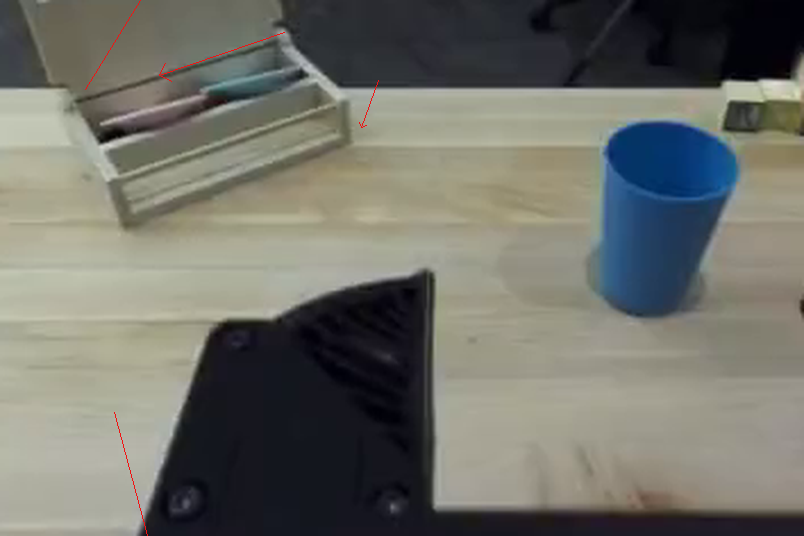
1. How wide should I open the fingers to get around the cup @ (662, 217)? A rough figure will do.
about 65 mm
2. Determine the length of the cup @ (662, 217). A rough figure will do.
about 118 mm
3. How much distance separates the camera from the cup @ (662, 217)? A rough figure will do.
about 447 mm
